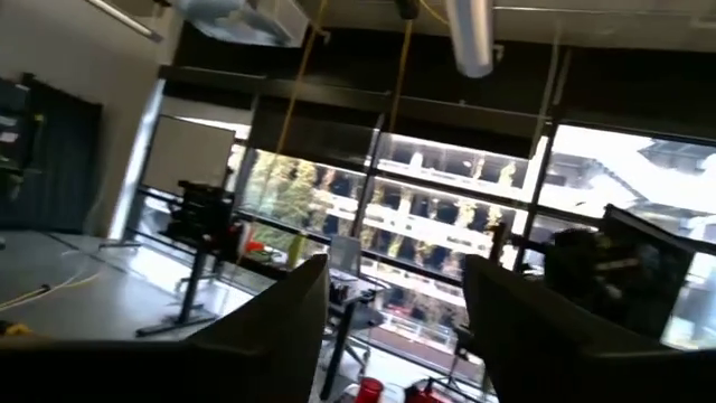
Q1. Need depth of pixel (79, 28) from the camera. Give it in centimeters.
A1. 366 cm

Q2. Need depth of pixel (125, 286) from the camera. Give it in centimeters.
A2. 327 cm

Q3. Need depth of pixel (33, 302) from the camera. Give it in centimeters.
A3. 254 cm

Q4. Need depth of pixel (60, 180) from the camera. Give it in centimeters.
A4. 393 cm

